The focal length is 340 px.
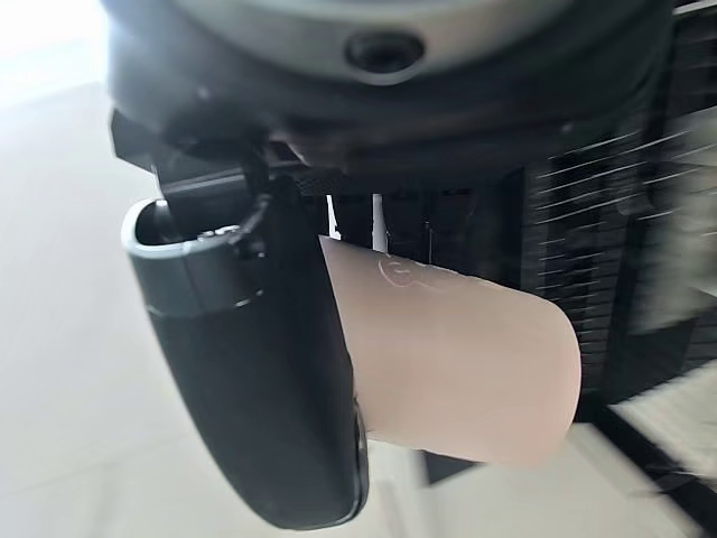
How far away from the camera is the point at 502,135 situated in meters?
0.055

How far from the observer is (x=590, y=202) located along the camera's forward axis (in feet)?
1.308

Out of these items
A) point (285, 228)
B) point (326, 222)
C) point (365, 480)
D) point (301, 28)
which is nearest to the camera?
point (301, 28)

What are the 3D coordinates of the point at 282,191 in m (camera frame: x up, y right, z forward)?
(0.017, -0.014, 0.063)

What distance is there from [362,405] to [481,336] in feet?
0.133

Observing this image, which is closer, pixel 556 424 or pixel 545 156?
pixel 545 156

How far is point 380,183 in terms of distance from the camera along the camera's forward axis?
0.244ft

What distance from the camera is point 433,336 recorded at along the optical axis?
9.7 centimetres

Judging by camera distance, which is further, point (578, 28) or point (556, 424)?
point (556, 424)

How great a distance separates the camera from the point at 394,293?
10.0 cm

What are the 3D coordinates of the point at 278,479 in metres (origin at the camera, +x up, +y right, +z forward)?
(-0.044, -0.017, 0.075)

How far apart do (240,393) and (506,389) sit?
80mm

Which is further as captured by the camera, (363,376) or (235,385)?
(363,376)

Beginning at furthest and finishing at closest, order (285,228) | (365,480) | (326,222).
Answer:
(326,222), (365,480), (285,228)

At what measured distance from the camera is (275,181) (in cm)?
6.2

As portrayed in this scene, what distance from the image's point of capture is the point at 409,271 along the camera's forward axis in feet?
0.349

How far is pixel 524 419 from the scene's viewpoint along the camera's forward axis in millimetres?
109

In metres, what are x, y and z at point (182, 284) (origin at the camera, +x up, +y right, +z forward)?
(-0.001, -0.028, 0.055)

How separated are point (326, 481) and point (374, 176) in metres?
0.069

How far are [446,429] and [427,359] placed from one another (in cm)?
2.5

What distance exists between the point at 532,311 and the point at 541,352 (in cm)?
1.3

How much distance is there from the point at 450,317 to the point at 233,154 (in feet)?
0.242

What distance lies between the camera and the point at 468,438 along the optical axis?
0.106 m
